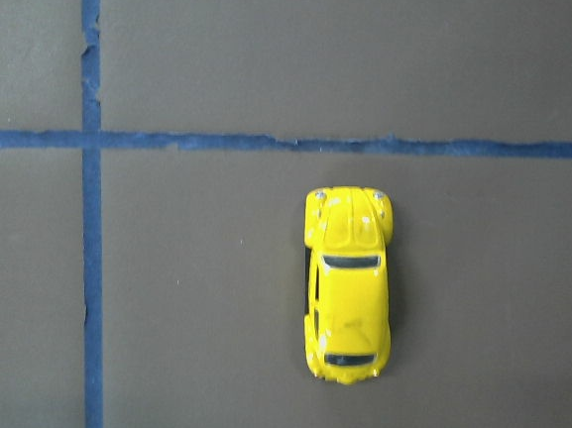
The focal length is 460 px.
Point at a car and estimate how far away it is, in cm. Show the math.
Pixel: (347, 219)
Opposite edges: (348, 186), (348, 383)
Size in pixels = 383 − 186 = 197 px
Physical size ≈ 10.5 cm
Depth = focal length × physical size ÷ size in pixels = 460 × 10.5 ÷ 197 = 24.5 cm
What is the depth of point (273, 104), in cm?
26.3
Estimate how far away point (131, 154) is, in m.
0.261
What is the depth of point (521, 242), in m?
0.273
